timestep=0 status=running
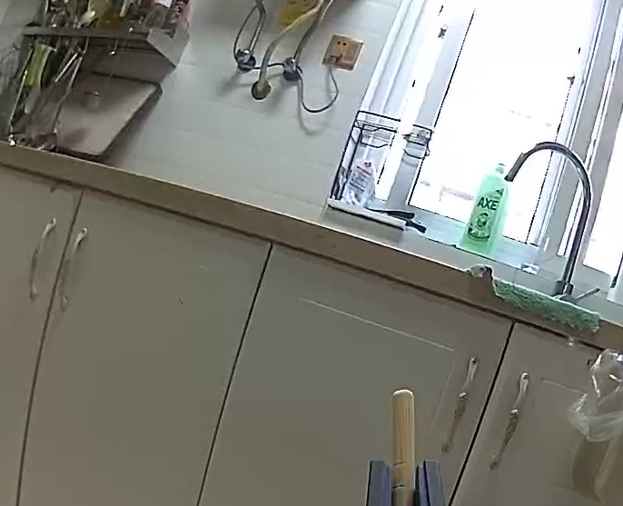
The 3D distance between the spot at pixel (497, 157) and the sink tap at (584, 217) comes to 1.2 feet.
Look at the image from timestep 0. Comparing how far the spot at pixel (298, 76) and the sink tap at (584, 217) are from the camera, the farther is the spot at pixel (298, 76).
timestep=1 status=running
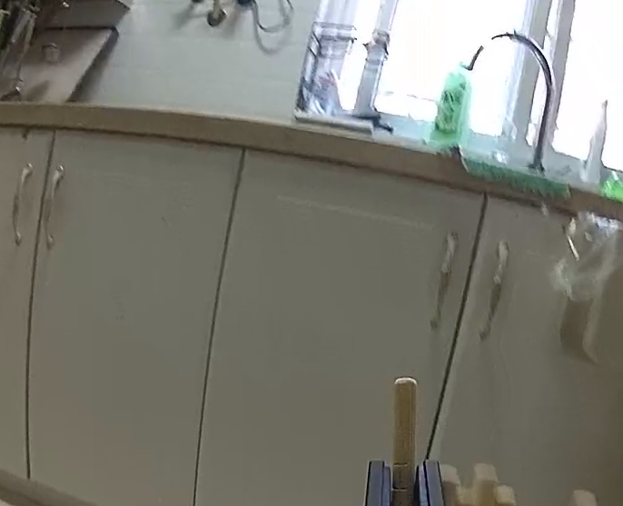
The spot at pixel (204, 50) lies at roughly 4.7 feet from the camera.
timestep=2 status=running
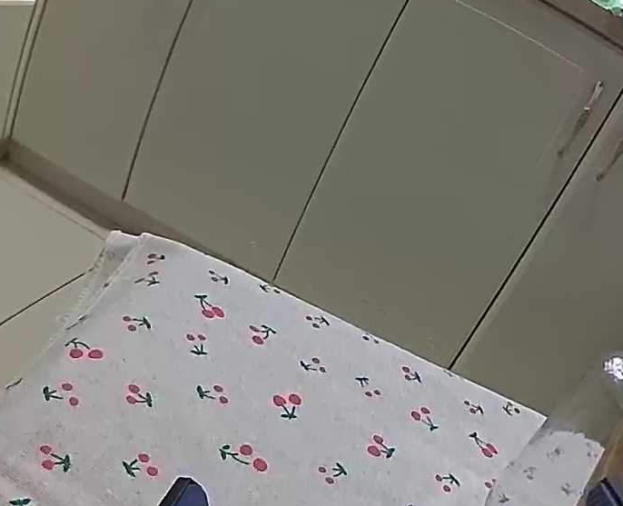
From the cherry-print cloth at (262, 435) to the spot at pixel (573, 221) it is 2.6 feet.
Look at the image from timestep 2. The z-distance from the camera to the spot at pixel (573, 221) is 2.8 feet.
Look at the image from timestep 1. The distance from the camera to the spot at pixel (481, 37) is 4.8 feet.
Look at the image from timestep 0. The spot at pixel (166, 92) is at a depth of 5.0 feet.
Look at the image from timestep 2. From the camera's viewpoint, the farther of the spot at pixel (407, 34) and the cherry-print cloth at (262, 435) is the spot at pixel (407, 34).
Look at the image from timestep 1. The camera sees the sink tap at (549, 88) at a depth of 3.8 feet.
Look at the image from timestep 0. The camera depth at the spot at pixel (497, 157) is 4.8 feet.
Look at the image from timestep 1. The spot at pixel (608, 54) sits 4.5 feet from the camera.
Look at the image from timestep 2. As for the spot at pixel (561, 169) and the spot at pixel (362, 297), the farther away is the spot at pixel (362, 297).
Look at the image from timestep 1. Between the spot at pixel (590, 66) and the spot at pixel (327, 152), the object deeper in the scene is the spot at pixel (590, 66).
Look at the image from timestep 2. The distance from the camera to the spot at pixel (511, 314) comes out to 3.1 feet.
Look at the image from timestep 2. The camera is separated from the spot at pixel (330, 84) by 3.1 feet.
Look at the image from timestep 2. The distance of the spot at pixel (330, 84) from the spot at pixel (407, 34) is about 0.5 feet.
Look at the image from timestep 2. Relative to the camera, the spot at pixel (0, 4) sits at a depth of 3.1 feet.
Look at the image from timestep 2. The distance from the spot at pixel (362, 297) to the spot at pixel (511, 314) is 0.9 feet.
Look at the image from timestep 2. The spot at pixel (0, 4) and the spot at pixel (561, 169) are 3.7 feet apart.
